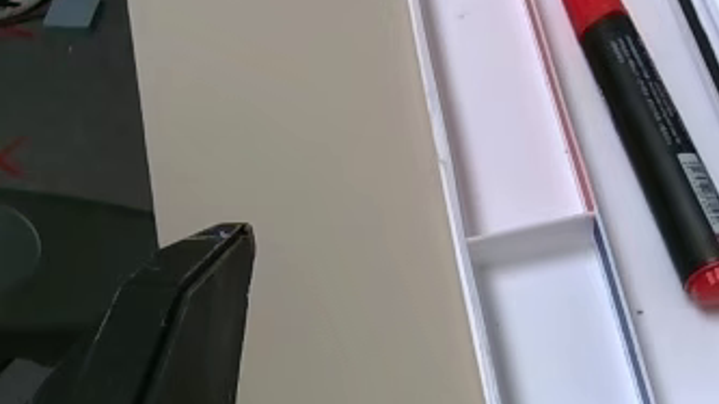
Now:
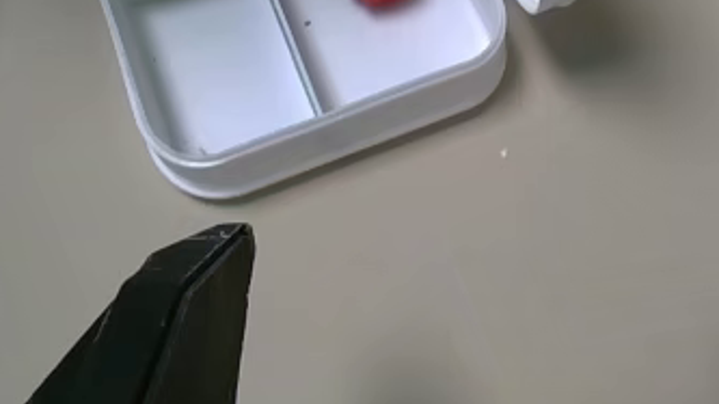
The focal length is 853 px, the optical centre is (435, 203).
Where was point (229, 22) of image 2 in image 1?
[569, 301]
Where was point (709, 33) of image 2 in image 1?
out of view
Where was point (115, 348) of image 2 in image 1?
on the gripper
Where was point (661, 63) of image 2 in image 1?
out of view
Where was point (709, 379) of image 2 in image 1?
out of view
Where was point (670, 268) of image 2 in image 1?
out of view
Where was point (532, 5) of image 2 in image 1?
out of view
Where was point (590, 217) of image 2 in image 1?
out of view
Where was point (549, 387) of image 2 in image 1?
out of view
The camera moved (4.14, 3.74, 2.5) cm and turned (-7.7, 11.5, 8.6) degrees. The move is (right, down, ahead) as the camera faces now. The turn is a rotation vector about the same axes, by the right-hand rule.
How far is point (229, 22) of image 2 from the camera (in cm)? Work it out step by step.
In image 1: (569, 301)
Lens distortion: small
Without the rotation = (569, 301) rotated by (7.7, -11.5, -8.6) degrees = (401, 177)
Parallax in x = 401 − 229 = 172 px
Pixels from centre = 401 − 435 = -34 px
Depth = (focal length × move right − pixels from centre × move ahead) / parallax = (853 × 4.14 − (-34) × 2.5) / 172 = (3531.42 − (-85)) / 172 = 3616.42 / 172 = 21.0 cm
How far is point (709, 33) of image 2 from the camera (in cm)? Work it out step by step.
In image 1: out of view, so can't triangulate
Depth ≈ 20.8 cm
